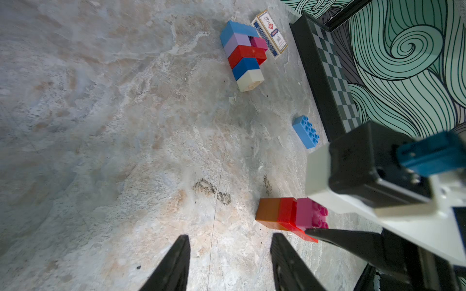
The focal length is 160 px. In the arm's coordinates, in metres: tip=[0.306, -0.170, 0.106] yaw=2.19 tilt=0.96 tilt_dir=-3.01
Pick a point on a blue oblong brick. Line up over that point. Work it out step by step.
Blue oblong brick: pixel (306, 131)
Where the gripper would land: (176, 226)
Offset right in the image ~ 0.248 m
Offset up in the image ~ 0.162 m
Image right, in the arm's axes = (cos(yaw), sin(yaw)) = (cos(2.19), sin(2.19)) = (-0.580, 0.814)
Image up, in the arm's axes = (-sin(yaw), cos(yaw)) = (-0.814, -0.580)
Move = offset right * image right + offset up * image up = 0.248 * (-0.580, 0.814) + 0.162 * (-0.814, -0.580) = (-0.276, 0.108) m
New position = tip + move = (0.306, -0.170) + (-0.276, 0.108) = (0.030, -0.062) m
Distance to move = sqrt((-0.276)**2 + 0.108**2) = 0.296 m
Lined up before the move (within 0.02 m)? 0.296 >= 0.02, so no
